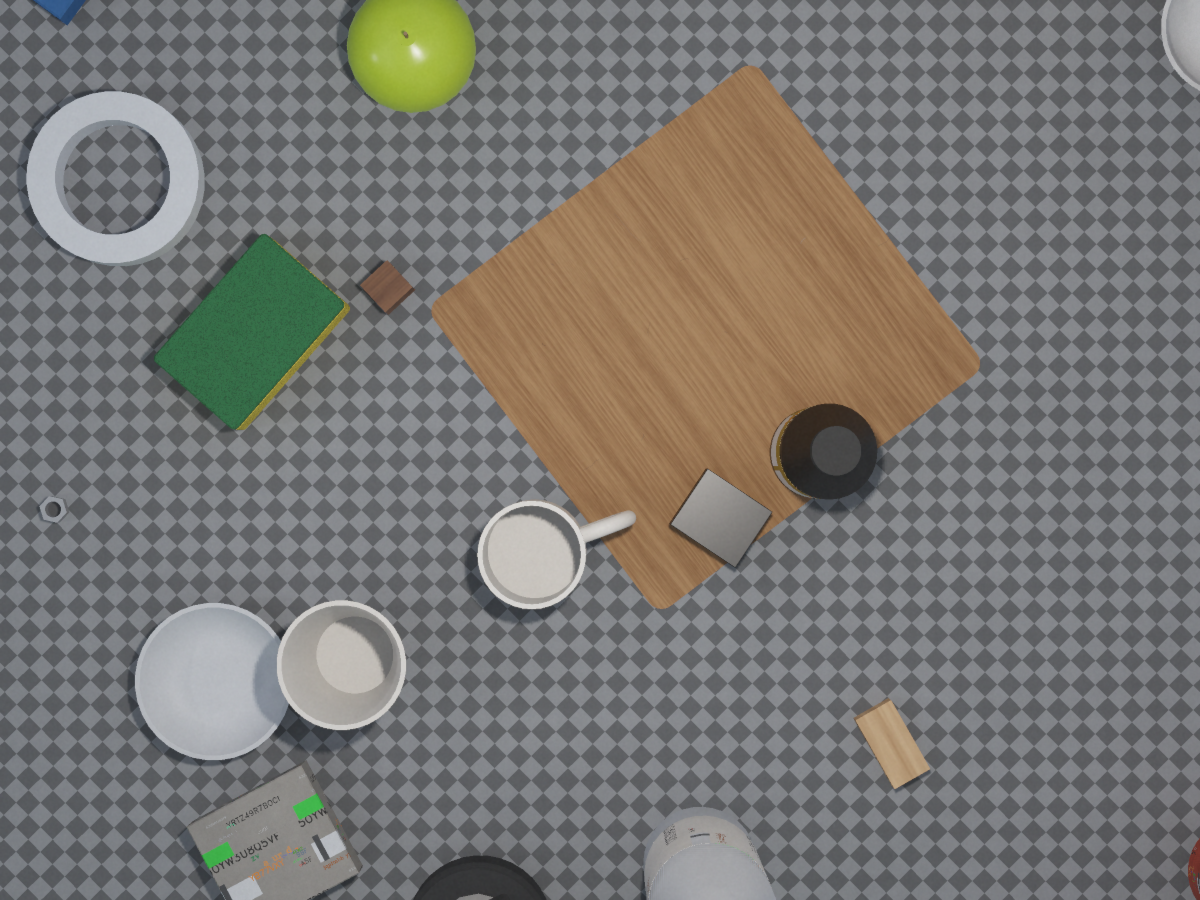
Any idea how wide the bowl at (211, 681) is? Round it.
0.1 m.
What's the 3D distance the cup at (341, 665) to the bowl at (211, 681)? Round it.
0.1 m.
